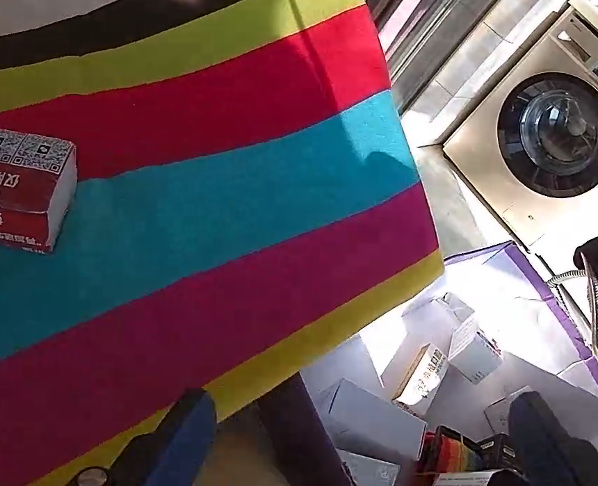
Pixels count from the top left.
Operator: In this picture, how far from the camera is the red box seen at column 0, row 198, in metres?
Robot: 0.132 metres.
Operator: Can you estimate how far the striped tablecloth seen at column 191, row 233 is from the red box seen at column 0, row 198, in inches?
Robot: 3.5 inches.
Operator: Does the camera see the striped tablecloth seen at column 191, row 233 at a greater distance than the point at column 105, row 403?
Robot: Yes.
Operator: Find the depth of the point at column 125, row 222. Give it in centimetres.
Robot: 17.7 centimetres.
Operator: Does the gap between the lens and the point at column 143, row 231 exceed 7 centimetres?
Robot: Yes.
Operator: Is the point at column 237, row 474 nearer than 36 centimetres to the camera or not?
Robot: Yes.
